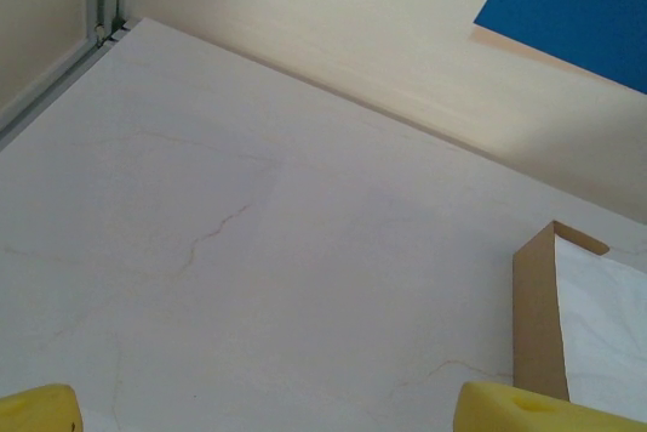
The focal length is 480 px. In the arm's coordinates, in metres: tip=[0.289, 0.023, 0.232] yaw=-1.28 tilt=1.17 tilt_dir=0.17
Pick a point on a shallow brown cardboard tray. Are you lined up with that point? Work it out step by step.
Shallow brown cardboard tray: pixel (538, 342)
Where the gripper would land if lowered vertically: below the picture
Offset right in the picture ≈ 0.277 m
Offset up in the picture ≈ 0.141 m
Picture right, in the arm's axes = (cos(yaw), sin(yaw)) = (cos(-1.28), sin(-1.28)) = (0.287, -0.958)
Picture up, in the arm's axes = (-sin(yaw), cos(yaw)) = (0.958, 0.287)
Move = offset right × picture right + offset up × picture up = 0.277 × (0.287, -0.958) + 0.141 × (0.958, 0.287) = (0.215, -0.225) m
Goal = tip + move = (0.289, 0.023) + (0.215, -0.225) = (0.504, -0.202) m
Distance to move = √(0.215² + (-0.225)²) = 0.311 m
Lined up (within 0.02 m)? 0.311 ≥ 0.02, so no
